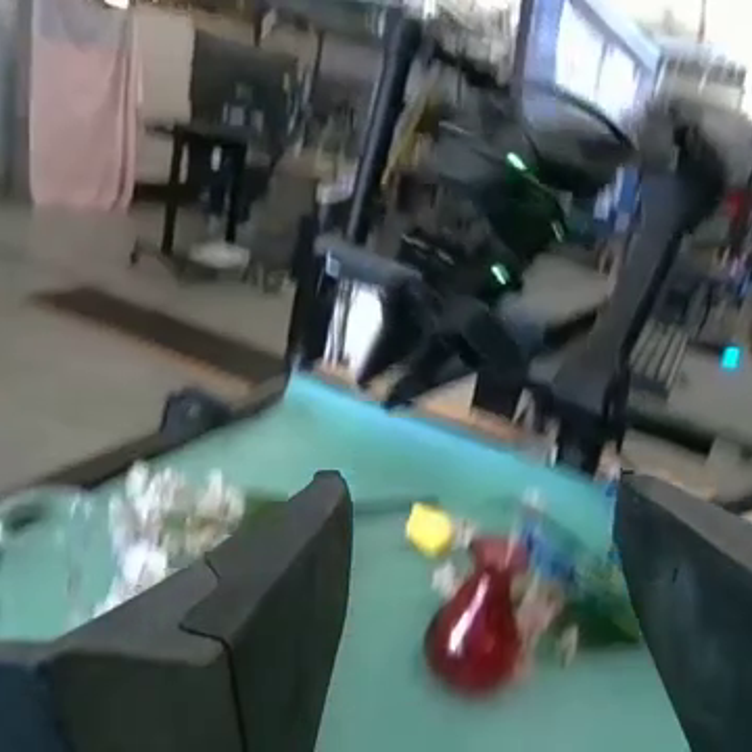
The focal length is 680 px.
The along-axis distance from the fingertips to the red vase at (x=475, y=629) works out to 28 centimetres.
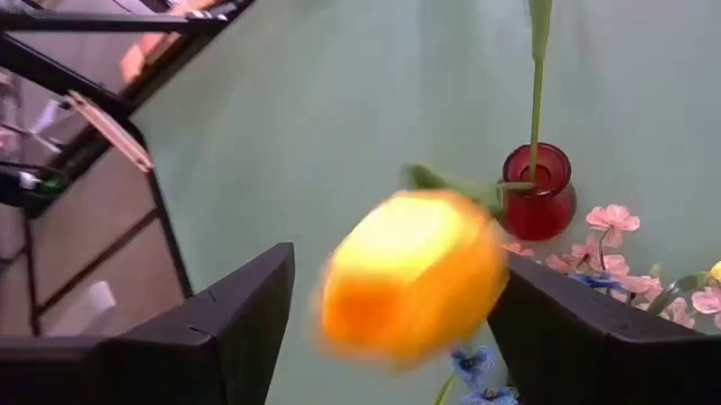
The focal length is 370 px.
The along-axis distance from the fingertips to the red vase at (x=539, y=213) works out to 16 centimetres.
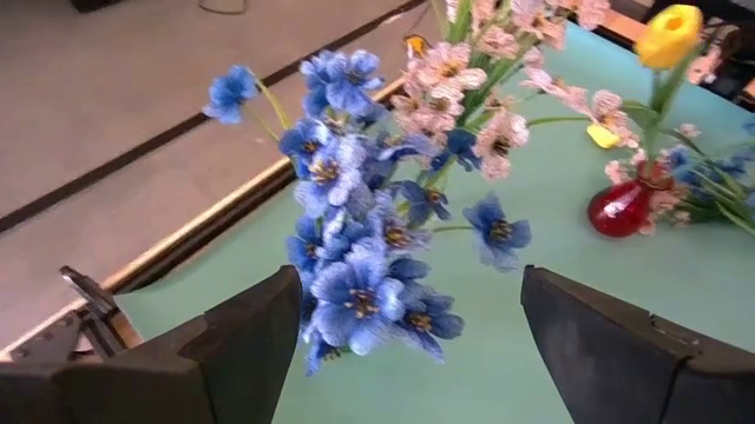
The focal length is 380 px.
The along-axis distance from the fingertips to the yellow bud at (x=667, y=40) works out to 18 centimetres.
